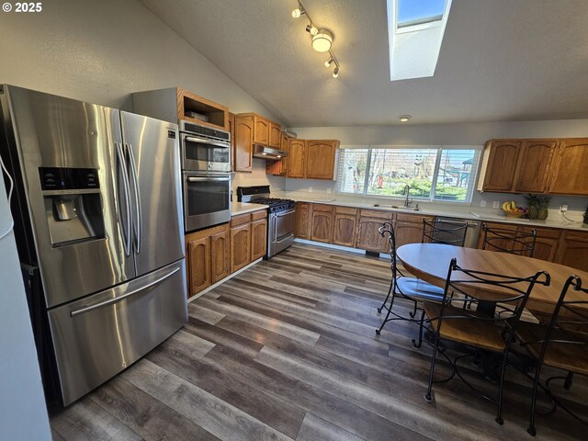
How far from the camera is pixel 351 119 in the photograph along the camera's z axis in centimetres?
448

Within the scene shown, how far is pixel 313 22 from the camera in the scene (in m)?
2.46

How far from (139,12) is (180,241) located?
2.28 m

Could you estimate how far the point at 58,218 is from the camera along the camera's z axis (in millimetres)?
1322

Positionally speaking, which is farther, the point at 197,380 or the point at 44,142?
the point at 197,380

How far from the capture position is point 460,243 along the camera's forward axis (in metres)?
3.56

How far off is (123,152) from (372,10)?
258 cm

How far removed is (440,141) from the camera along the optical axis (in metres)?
4.16

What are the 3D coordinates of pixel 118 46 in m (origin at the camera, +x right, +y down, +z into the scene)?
(-1.63, -1.61, 2.15)

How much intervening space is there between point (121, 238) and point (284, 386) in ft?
4.91

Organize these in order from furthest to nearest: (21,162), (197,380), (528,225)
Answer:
(528,225)
(197,380)
(21,162)

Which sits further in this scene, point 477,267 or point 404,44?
point 404,44

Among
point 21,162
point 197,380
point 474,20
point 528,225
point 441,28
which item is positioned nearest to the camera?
point 21,162

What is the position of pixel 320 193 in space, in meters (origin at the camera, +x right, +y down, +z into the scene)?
(0.59, -0.61, 5.21)

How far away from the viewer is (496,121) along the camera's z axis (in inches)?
149

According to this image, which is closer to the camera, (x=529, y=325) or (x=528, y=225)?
(x=529, y=325)

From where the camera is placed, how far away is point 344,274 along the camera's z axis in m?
3.49

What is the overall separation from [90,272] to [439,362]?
262 cm

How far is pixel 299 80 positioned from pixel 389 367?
12.2 feet

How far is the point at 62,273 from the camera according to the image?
4.24 ft

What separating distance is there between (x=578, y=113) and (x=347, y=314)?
4348 millimetres

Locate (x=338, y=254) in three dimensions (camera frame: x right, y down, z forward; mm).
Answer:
(847, 638, 4406)

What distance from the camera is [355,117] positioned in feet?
14.3
